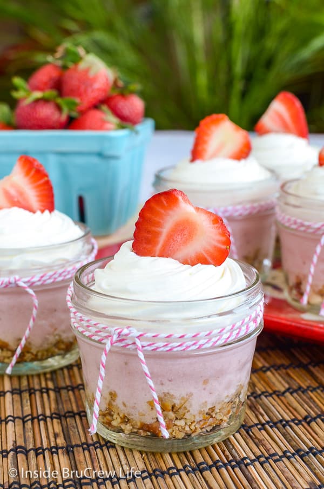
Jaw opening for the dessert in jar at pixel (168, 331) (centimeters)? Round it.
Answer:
The dessert in jar at pixel (168, 331): about 7 centimeters.
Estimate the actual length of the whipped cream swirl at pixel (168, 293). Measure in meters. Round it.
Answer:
It's about 0.06 meters long.
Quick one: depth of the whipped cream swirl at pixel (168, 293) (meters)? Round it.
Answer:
Around 0.33 meters.
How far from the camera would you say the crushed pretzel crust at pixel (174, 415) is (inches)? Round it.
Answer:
13 inches, roughly.
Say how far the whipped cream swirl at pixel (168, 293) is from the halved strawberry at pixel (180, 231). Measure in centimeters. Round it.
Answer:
It's about 3 centimeters.
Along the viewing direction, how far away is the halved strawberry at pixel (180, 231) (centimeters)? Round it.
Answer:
Roughly 34 centimeters.
